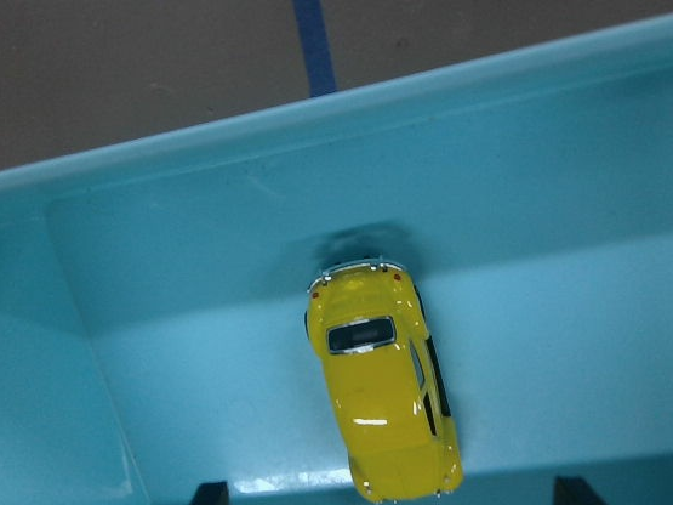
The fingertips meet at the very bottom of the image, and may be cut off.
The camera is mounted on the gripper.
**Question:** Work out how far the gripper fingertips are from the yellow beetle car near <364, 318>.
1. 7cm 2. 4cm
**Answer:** 1. 7cm

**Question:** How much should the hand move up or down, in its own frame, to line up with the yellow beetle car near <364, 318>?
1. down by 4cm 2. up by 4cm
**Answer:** 2. up by 4cm

